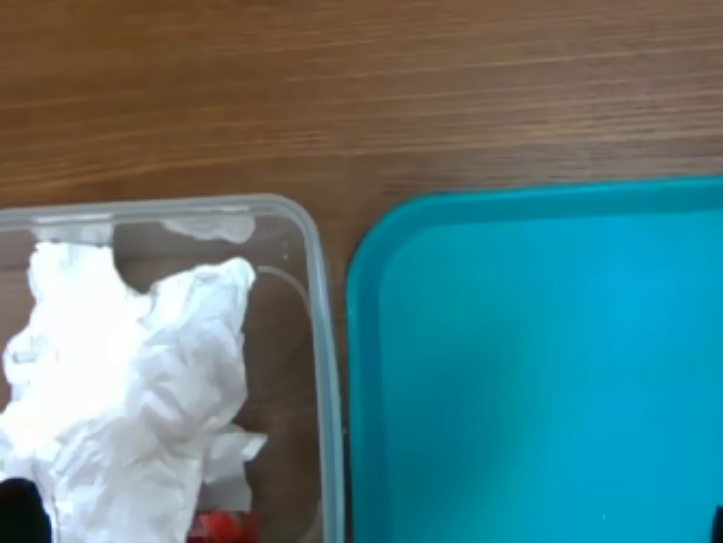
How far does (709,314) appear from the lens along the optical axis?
0.334m

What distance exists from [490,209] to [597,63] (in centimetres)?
9.5

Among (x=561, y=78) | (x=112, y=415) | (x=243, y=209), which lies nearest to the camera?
(x=243, y=209)

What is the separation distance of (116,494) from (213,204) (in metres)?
0.142

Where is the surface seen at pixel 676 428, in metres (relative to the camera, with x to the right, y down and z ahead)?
(0.153, 0.076, 0.332)

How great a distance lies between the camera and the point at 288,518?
0.353m

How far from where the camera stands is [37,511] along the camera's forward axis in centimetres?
9.5

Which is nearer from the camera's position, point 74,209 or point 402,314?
point 74,209

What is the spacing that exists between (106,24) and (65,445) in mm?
224

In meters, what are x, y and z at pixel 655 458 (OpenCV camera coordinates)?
(0.143, 0.090, 0.332)

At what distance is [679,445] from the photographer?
331mm

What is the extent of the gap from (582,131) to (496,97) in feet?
0.154

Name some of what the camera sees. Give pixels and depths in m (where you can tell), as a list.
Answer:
- red wrapper [222,526]: 0.314 m
- crumpled napkin [125,400]: 0.327 m
- clear tub [318,314]

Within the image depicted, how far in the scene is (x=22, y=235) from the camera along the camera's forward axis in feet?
1.034

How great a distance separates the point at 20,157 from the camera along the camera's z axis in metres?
0.385

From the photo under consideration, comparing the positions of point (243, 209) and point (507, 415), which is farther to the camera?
point (507, 415)

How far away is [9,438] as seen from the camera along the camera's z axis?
0.332 m

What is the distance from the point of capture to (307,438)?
1.162 feet
